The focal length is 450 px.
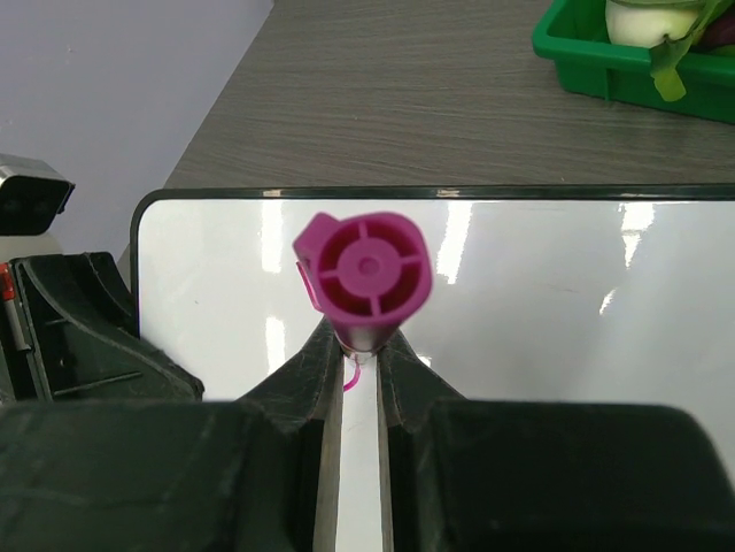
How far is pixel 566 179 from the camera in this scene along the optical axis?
352 mm

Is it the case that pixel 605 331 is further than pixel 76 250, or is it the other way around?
pixel 76 250

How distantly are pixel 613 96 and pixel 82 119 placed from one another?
63.1 centimetres

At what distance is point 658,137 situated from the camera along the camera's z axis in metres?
0.327

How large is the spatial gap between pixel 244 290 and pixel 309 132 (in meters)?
0.342

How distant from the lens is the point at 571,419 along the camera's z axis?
34 mm

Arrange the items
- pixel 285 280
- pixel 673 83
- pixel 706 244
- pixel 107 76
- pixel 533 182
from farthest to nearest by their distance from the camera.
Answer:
pixel 107 76, pixel 533 182, pixel 673 83, pixel 285 280, pixel 706 244

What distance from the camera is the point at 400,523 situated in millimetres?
65

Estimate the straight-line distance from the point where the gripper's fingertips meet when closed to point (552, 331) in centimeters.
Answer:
7.7

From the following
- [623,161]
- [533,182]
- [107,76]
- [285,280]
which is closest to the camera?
[285,280]

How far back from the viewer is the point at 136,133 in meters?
0.652

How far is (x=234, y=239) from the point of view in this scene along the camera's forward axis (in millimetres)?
234

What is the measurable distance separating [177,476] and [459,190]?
16.5cm

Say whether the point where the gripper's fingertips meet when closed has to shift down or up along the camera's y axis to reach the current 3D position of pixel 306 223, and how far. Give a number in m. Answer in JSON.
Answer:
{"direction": "up", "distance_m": 0.043}

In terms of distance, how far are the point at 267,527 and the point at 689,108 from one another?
381mm

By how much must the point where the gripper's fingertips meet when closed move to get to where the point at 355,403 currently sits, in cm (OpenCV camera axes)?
(-0.4, 4.2, 6.4)

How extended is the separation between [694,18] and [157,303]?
0.375 meters

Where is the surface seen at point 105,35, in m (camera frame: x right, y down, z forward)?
(-0.350, -0.319, 0.590)

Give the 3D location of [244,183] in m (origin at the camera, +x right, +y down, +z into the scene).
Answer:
(-0.153, -0.113, 0.552)

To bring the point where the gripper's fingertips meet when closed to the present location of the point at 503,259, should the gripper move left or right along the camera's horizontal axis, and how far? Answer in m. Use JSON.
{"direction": "right", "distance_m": 0.056}

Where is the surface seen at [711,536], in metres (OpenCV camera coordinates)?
(0.022, 0.017, 0.029)

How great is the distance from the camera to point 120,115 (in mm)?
630

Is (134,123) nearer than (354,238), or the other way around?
(354,238)

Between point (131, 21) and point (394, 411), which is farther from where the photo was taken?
point (131, 21)

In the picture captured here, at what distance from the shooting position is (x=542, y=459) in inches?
1.26

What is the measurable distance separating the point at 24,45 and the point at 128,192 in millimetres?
208

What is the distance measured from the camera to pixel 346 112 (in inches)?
20.13
